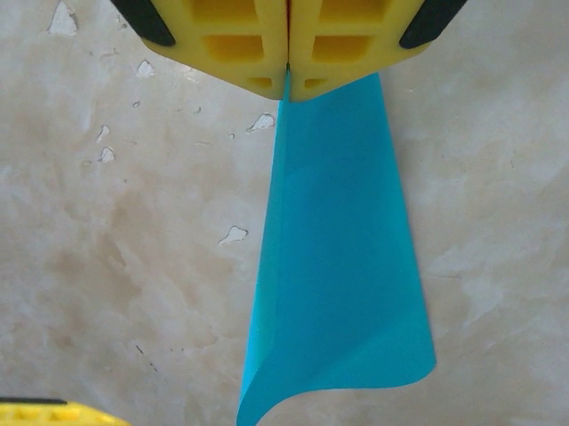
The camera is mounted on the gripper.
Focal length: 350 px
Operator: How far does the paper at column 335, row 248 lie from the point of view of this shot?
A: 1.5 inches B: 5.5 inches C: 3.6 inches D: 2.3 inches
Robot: B
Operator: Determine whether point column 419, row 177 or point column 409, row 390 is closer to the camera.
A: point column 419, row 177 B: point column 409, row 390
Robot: A
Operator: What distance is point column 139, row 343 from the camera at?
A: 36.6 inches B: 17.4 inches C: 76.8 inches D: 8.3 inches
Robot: D
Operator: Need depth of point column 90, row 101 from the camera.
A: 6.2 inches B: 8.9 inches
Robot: A
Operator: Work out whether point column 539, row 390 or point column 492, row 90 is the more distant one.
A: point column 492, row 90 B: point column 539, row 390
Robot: B
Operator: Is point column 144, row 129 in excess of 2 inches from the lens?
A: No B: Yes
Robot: B
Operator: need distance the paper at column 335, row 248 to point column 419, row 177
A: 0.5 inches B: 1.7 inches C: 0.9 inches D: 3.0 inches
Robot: B
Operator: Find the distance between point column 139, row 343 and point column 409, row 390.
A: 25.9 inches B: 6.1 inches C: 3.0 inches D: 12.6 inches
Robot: B
